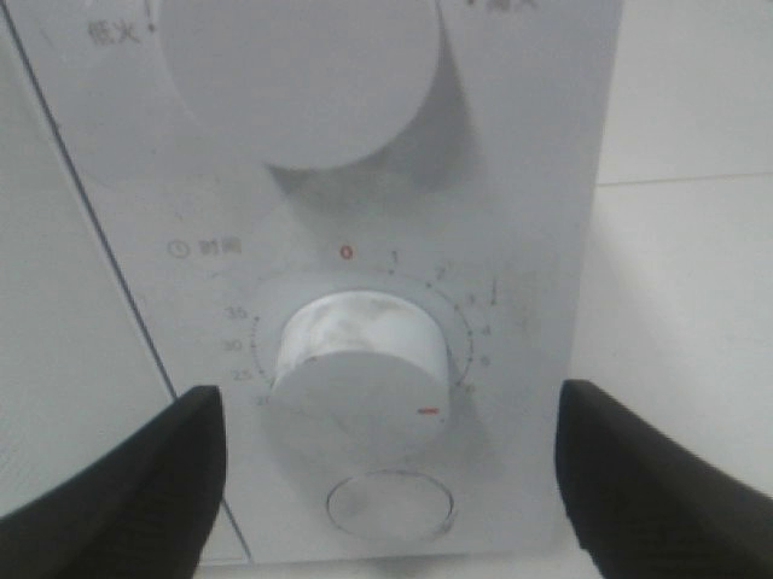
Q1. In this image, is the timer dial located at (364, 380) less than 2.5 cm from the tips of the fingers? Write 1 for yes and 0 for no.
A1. 1

